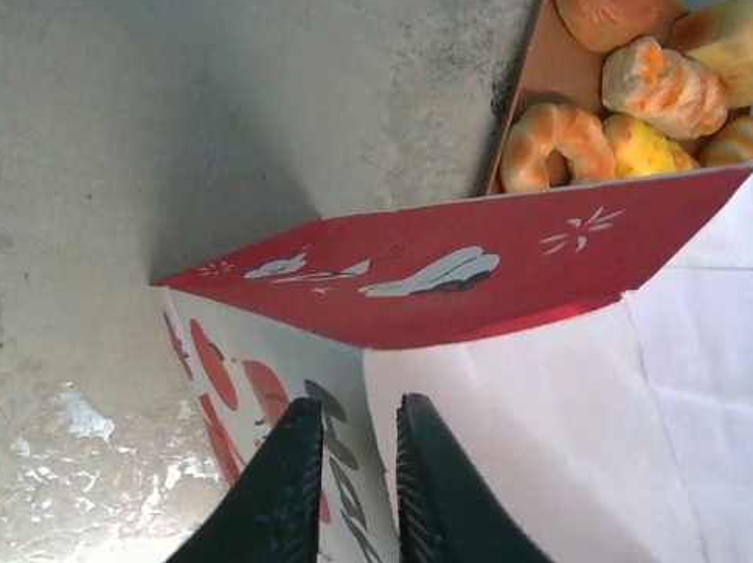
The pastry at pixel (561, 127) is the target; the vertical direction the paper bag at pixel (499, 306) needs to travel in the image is up.
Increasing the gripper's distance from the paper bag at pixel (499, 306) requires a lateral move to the left.
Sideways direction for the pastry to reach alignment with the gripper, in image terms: left.
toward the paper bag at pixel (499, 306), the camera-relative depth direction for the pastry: closer
